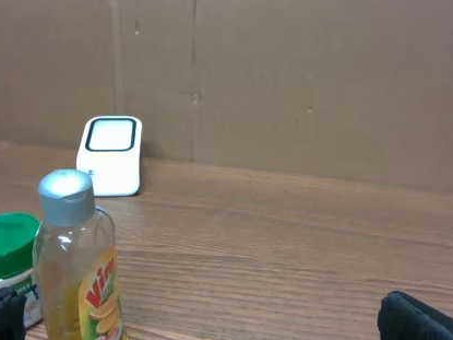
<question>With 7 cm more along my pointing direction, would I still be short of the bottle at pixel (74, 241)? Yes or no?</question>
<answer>Yes</answer>
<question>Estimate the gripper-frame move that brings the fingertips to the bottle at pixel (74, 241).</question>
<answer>Left 8.2 cm; down 5.1 cm; forward 10.5 cm</answer>
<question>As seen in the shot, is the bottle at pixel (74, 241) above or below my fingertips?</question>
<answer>Above</answer>
